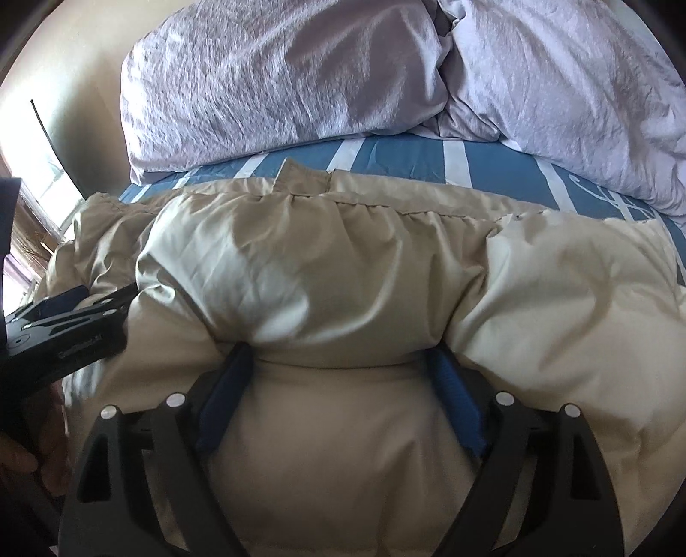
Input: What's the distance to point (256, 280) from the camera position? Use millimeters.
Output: 92 mm
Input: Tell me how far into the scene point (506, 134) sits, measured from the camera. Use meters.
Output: 0.247 m
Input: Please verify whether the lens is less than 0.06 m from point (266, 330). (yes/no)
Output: no
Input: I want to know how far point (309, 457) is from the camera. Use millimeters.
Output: 82 mm
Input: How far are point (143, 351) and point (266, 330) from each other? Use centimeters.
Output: 5.8 cm
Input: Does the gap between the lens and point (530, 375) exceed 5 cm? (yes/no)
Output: yes
